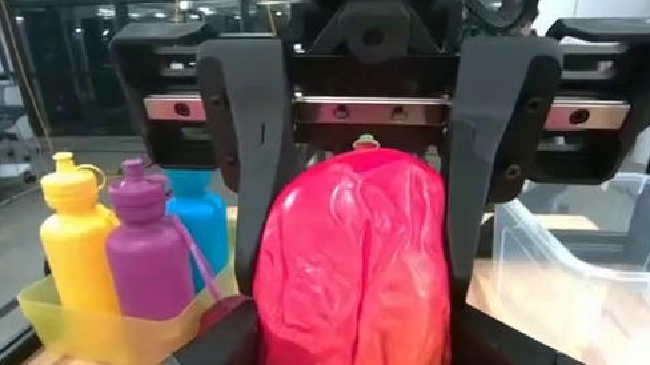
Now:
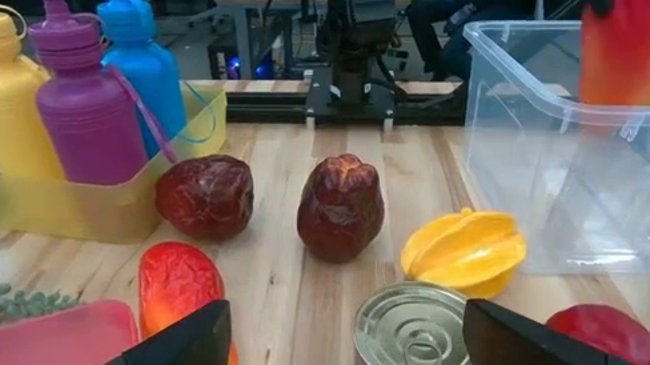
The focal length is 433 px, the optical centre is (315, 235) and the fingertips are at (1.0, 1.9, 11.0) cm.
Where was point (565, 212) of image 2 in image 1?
[601, 351]
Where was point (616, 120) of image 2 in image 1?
[635, 285]
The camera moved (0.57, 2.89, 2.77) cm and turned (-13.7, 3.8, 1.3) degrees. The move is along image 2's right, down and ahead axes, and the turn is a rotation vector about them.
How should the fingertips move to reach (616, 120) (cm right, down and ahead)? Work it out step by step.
Same point in image 1: (635, 285)
Lens distortion: small
Without the rotation = (635, 285) rotated by (13.7, -3.8, -1.3) degrees = (593, 174)
Disparity in y = 174 - 120 = 54 px
Pixels from centre = 174 - 235 = -61 px
Depth = (focal length × move down - pixels from centre × move ahead) / disparity = (433 × 2.89 - (-61) × 2.77) / 54 = (1251.37 - (-168.97)) / 54 = 1420.34 / 54 = 26.3 cm
Right of the camera ≈ 18.5 cm
Down from the camera ≈ -7.1 cm
Offset = (right, down, depth) - fingertips = (18.5, -7.1, 26.3) - (1.0, 1.9, 11.0) = (17.5, -9.0, 15.3) cm
Would the fingertips close on that exact spot? no
